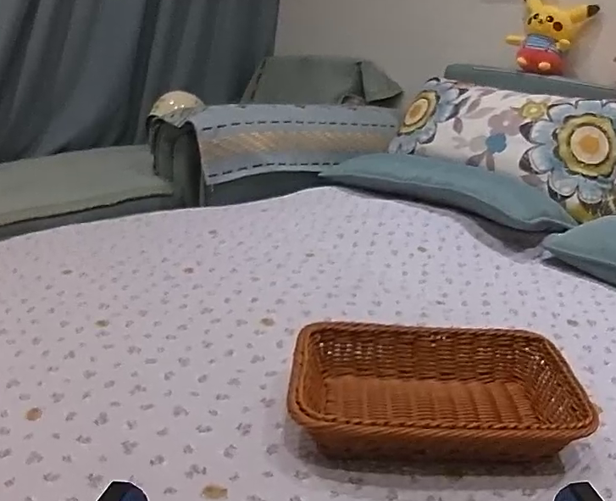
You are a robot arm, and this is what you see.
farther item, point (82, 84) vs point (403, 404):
point (82, 84)
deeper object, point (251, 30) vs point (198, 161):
point (251, 30)
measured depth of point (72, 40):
6.8 ft
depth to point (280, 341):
2.2 ft
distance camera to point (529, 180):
3.9 ft
